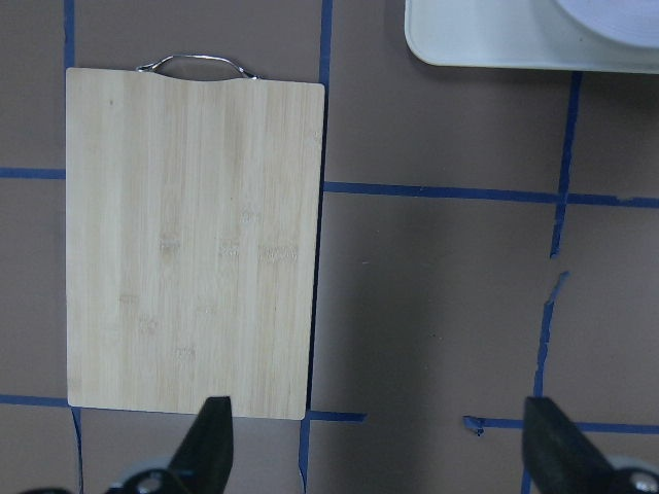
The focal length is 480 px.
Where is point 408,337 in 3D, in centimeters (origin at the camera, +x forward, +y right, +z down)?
(48.7, 7.8, 9.0)

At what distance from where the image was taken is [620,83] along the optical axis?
452 millimetres

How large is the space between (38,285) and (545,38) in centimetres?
54.8

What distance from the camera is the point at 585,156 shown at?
46.0 cm

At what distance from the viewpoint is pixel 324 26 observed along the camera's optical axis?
0.446 m

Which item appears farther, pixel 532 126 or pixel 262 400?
pixel 262 400

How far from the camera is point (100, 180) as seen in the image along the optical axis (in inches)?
18.08

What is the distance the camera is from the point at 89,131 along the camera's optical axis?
45.4 centimetres

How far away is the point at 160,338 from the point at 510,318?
0.352 meters

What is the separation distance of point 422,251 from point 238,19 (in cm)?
28.2

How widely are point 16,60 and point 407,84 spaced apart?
0.371 m

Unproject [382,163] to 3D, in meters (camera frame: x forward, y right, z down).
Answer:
(0.463, 0.049, -0.083)

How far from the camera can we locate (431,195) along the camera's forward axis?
1.531 ft

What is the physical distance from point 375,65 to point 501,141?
14.1 cm

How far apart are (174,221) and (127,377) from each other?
0.167 metres

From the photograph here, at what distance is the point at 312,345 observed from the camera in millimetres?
487

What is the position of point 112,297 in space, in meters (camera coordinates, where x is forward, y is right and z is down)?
(0.474, -0.218, 0.049)

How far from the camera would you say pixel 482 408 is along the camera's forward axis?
497 millimetres

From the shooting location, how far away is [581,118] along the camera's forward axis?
0.456m

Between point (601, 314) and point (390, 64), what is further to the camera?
point (601, 314)
